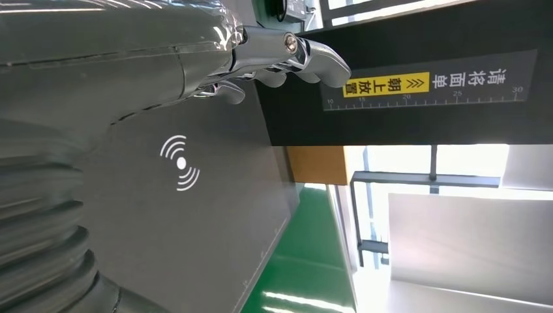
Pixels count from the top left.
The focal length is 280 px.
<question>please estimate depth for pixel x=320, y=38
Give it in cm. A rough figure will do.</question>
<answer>approx. 30 cm</answer>
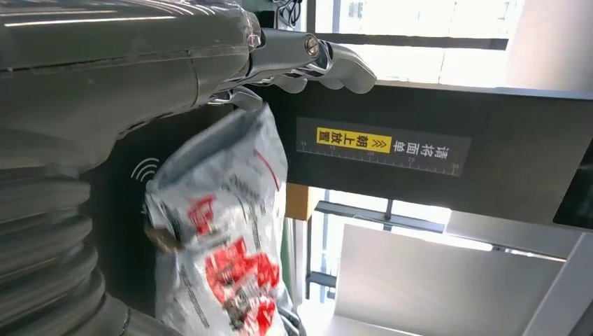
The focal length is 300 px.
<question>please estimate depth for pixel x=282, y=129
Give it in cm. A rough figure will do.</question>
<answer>approx. 37 cm</answer>
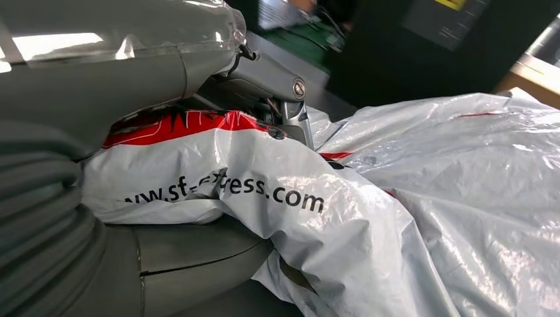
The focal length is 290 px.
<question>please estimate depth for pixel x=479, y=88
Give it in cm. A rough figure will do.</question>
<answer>approx. 22 cm</answer>
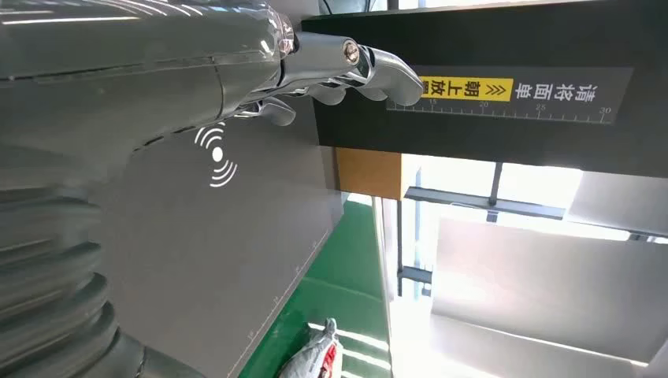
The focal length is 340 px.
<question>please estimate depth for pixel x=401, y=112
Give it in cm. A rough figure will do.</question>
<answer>approx. 34 cm</answer>
